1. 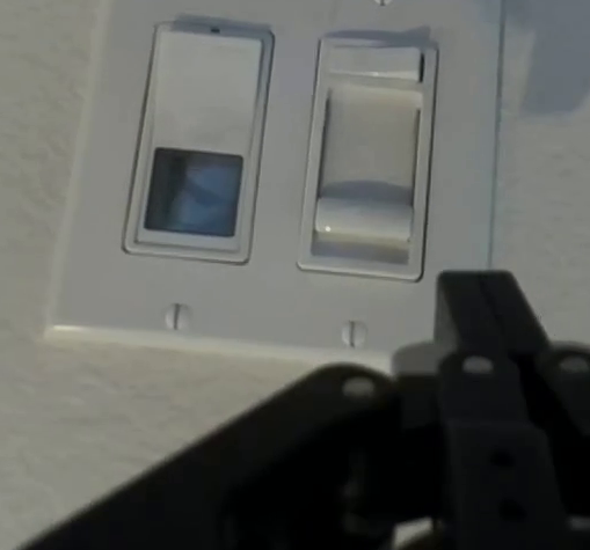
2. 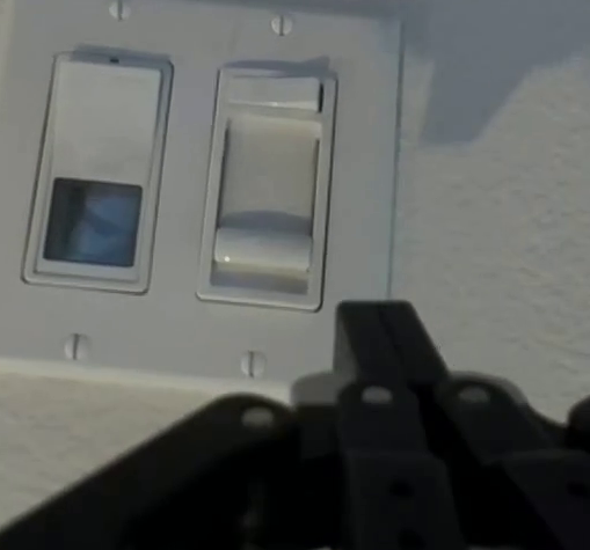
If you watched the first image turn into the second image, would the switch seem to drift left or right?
left
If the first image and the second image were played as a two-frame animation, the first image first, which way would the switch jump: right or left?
left
